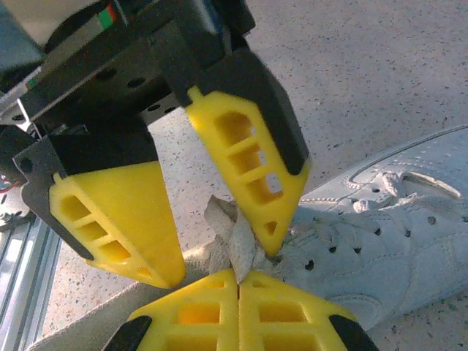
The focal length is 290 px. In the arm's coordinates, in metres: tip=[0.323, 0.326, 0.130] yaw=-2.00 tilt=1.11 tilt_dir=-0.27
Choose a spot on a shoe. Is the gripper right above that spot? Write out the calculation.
Shoe: at (376, 244)
Where the gripper would land: (239, 284)
Error right in the picture ≈ 0.051 m
Error up in the picture ≈ 0.023 m
Picture right, in the arm's axes = (cos(yaw), sin(yaw)) = (cos(-2.00), sin(-2.00)) = (-0.416, -0.909)
Picture up, in the arm's axes = (-sin(yaw), cos(yaw)) = (0.909, -0.416)
Move = error right · picture right + error up · picture up = 0.051 · (-0.416, -0.909) + 0.023 · (0.909, -0.416) = (0.000, -0.056) m
Target = tip + move = (0.323, 0.326) + (0.000, -0.056) = (0.323, 0.270) m
Length of the move = √(0.000² + (-0.056)²) = 0.056 m
Lined up (within 0.02 m)? 0.056 ≥ 0.02, so no
